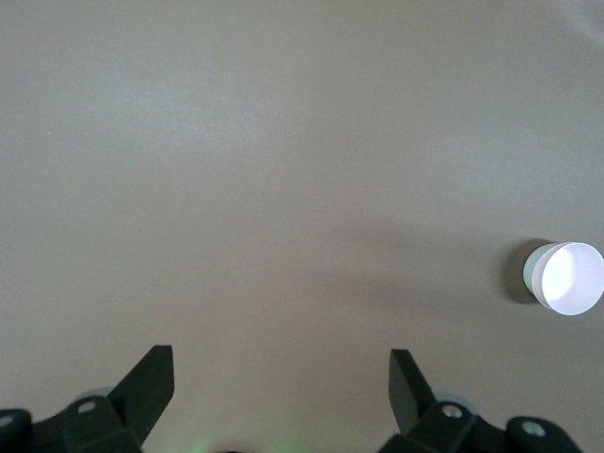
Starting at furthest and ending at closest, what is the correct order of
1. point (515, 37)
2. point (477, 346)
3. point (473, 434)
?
point (477, 346), point (515, 37), point (473, 434)

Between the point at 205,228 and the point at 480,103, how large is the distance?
0.498 metres

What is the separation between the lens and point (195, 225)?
0.620m

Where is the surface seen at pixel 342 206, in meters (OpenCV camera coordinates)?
(0.068, -0.033, 0.619)

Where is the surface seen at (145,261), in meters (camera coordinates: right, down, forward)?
(-0.266, 0.060, 0.627)

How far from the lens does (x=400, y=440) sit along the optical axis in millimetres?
87

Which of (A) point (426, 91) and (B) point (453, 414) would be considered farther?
(A) point (426, 91)

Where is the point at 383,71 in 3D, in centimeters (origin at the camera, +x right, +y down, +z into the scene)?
(13.0, -24.8, 58.9)

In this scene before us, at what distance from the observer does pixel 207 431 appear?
67.5cm

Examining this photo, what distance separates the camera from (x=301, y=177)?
61.1 cm

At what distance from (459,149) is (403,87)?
0.452 feet

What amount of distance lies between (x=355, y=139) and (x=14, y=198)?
1.875 ft

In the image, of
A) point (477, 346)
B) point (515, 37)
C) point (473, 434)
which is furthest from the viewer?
point (477, 346)

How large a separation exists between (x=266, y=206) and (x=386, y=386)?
0.392 meters

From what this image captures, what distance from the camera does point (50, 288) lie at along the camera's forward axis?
2.071 ft

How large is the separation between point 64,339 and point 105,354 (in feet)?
0.252

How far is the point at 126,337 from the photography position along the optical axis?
0.646 meters

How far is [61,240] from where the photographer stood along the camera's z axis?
62.0 centimetres

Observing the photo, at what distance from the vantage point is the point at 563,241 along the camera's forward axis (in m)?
0.632

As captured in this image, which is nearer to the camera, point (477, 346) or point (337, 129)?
point (337, 129)

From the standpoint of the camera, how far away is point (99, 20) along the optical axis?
572 millimetres

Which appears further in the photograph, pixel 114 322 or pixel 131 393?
pixel 114 322

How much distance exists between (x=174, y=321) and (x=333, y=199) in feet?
1.146
